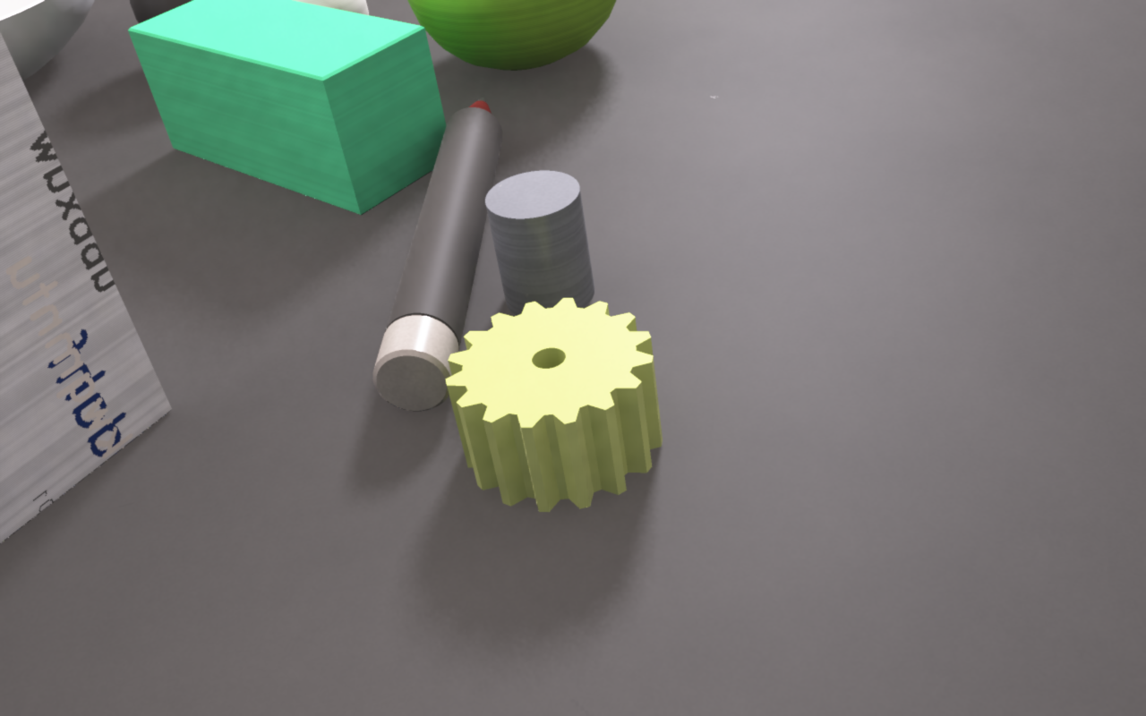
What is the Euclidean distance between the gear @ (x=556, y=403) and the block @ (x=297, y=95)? That's roughly 15.3 cm.
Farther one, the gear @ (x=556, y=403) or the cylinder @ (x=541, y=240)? The cylinder sits farther back.
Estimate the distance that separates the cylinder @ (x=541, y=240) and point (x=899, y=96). About 14.8 cm, straight-line.
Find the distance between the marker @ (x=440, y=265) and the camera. It's about 27.2 cm away.
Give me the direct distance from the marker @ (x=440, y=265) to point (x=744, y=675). Somewhere around 12.8 cm.
